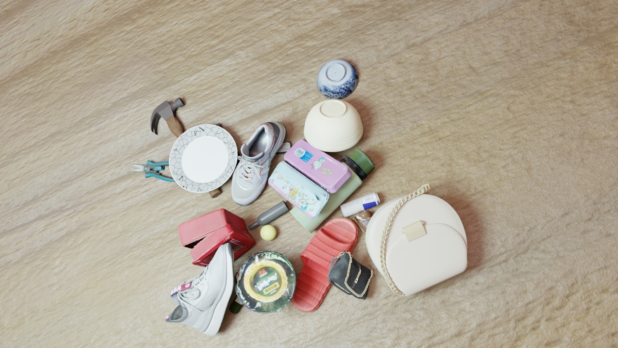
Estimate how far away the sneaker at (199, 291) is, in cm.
101.9
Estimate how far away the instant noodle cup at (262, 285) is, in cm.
103.9
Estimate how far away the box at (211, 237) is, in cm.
107.8
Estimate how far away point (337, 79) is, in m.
1.149
